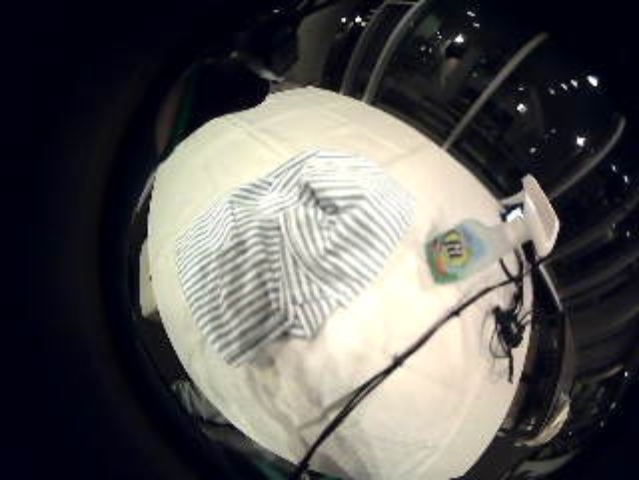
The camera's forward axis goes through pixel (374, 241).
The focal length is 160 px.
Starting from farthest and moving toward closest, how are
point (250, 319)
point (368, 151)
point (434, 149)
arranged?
point (434, 149) → point (368, 151) → point (250, 319)

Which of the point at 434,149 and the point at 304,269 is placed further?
the point at 434,149

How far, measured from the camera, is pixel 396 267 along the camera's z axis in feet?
0.815

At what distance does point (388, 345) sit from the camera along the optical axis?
19.3 centimetres

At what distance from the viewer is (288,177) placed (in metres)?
0.213

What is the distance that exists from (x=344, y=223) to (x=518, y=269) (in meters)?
0.508

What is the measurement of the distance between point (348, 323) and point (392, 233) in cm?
12.7

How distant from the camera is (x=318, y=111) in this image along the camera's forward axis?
1.307 ft

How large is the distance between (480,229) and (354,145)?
33.4 cm

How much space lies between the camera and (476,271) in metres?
0.191

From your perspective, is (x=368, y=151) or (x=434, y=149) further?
(x=434, y=149)

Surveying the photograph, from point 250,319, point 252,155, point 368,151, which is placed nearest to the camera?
point 250,319

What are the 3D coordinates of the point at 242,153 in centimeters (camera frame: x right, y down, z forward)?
(-28.5, -19.2, 23.9)

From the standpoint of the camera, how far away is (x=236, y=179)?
0.211 metres

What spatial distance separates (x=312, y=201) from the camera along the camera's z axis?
0.596ft

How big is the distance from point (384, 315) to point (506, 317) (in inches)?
11.15

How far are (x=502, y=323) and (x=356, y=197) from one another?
14.91 inches

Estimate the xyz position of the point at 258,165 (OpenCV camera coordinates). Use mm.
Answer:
(-223, -148, 239)

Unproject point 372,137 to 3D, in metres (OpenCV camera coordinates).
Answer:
(-0.007, -0.294, 0.398)

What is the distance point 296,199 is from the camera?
0.212 m

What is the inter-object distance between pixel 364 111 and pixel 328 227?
576 millimetres

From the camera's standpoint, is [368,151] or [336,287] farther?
[368,151]

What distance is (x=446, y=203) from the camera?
363mm
